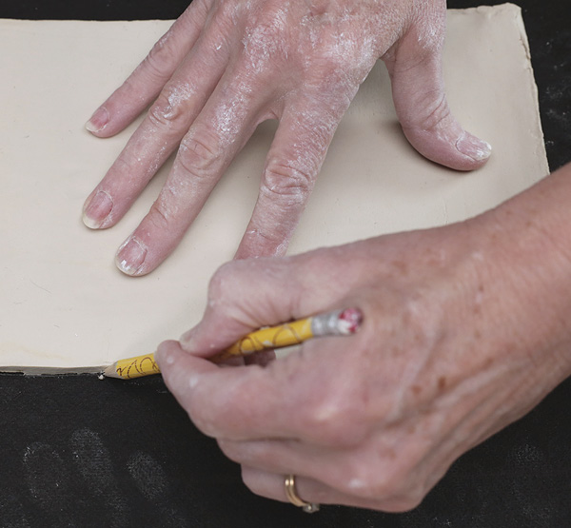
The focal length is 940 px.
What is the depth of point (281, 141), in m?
0.468
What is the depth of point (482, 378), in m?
0.352
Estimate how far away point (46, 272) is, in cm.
48.4
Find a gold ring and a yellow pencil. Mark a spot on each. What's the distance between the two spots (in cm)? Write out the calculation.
Gold ring: pixel (297, 498), depth ≈ 37.4 cm
Yellow pencil: pixel (255, 341), depth ≈ 36.9 cm
Gap across the image ≈ 6.5 cm
Depth gap = 37.4 − 36.9 = 0.5 cm
Total distance = √(gap across the image² + depth gap²) = √(6.5² + 0.5²) = 6.5 cm
